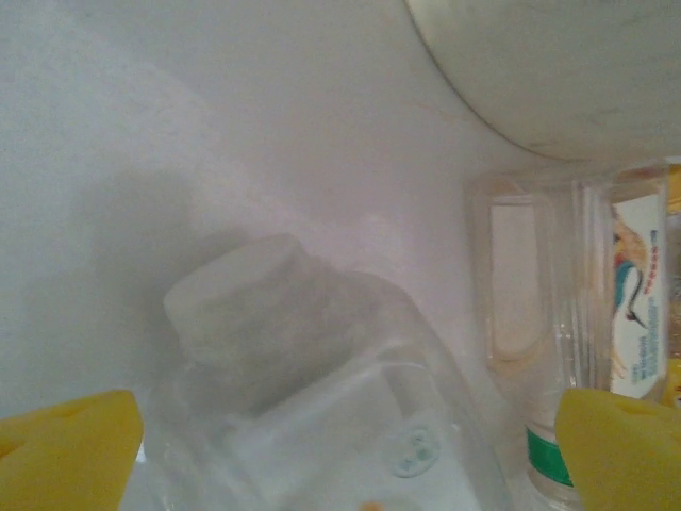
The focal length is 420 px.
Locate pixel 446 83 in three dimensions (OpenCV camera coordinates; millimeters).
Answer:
(44, -71, 173)

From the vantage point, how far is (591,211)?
5.51 inches

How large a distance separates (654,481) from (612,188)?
0.343 ft

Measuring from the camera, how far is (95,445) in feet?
0.258

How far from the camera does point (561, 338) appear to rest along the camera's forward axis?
0.536 ft

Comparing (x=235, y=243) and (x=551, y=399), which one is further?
(x=551, y=399)

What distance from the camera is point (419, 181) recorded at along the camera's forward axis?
0.173 meters

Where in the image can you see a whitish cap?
(308, 373)

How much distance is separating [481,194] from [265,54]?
10.8 centimetres

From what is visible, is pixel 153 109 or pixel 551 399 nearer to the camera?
pixel 153 109

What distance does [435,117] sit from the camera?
17.3cm

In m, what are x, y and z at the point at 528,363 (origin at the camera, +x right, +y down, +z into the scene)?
(0.095, 0.055, 0.211)

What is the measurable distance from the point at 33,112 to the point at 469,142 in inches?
6.18

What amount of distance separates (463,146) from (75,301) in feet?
0.514

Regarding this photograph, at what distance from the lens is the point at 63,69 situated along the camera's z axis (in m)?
0.119

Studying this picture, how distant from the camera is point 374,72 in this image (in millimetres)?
159

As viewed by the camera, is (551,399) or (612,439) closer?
(612,439)

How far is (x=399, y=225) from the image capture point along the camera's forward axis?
17.1 cm
